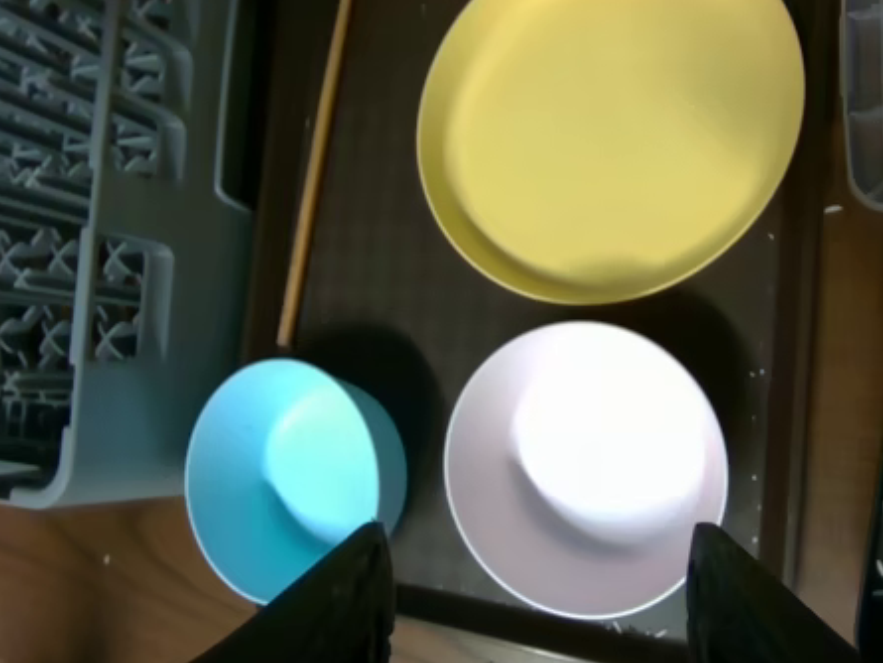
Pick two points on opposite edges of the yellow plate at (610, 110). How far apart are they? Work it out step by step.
Physical size ≈ 18.0 cm
Edges: (419, 145), (792, 145)
Apparent size = 792 - 419 = 373 px
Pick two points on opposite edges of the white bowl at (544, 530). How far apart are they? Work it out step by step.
Physical size ≈ 12.1 cm
Edges: (510, 590), (658, 345)
Apparent size = √((658 - 510)² + (590 - 345)²) = 286 px
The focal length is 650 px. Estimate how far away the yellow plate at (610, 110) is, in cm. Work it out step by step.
Depth = focal length · physical size / apparent size = 650 · 18.0 / 373 = 31.4 cm
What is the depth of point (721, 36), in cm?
29.9
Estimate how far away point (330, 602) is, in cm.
8.3
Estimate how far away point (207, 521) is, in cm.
33.2
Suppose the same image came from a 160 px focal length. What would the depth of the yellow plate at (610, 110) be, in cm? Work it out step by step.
Depth = focal length · physical size / apparent size = 160 · 18.0 / 373 = 7.7 cm
